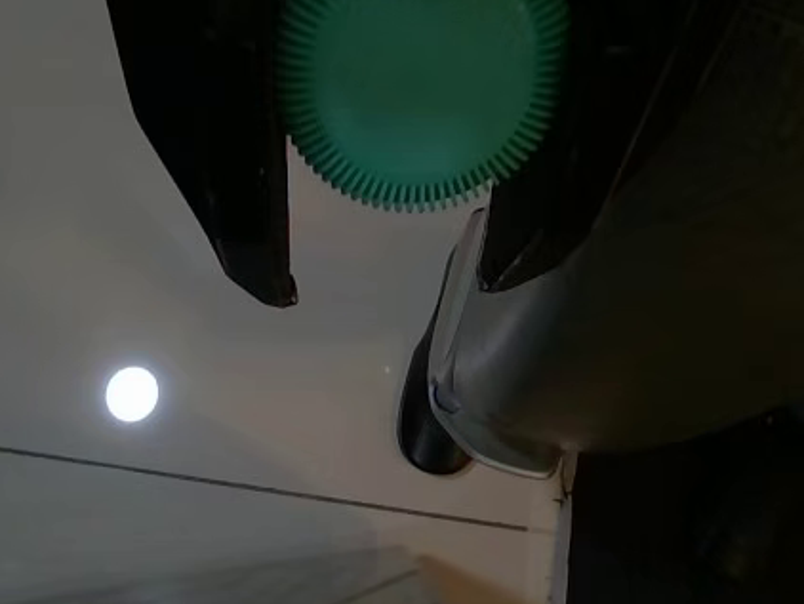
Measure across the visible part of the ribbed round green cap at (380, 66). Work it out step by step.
Physical span: about 2.7 cm
Edges: (279, 66), (561, 66)
Apparent span = 561 - 279 = 282 px
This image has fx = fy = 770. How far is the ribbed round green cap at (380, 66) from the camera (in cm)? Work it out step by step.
Depth = focal length * physical span / apparent span = 770 * 2.7 / 282 = 7.4 cm
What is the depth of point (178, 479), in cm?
58.3
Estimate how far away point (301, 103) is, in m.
0.078
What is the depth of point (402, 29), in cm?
7.4
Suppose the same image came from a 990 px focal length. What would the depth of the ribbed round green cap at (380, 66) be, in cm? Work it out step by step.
Depth = focal length * physical span / apparent span = 990 * 2.7 / 282 = 9.5 cm
